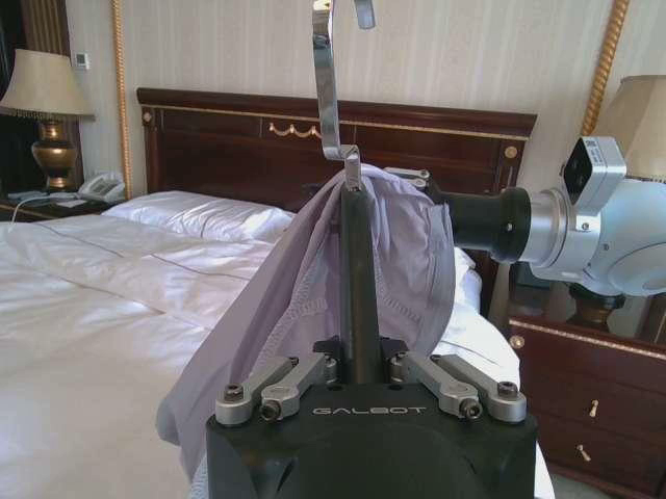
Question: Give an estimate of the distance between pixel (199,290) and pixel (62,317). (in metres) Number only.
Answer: 0.32

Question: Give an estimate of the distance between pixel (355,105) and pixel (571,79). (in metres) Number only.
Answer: 0.84

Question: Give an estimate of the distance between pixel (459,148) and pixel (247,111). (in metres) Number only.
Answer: 1.02

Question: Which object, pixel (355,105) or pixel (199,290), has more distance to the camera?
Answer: pixel (355,105)

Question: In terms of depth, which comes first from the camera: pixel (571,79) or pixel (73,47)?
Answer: pixel (571,79)

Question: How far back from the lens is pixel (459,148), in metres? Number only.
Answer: 1.69

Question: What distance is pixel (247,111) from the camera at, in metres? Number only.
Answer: 2.00

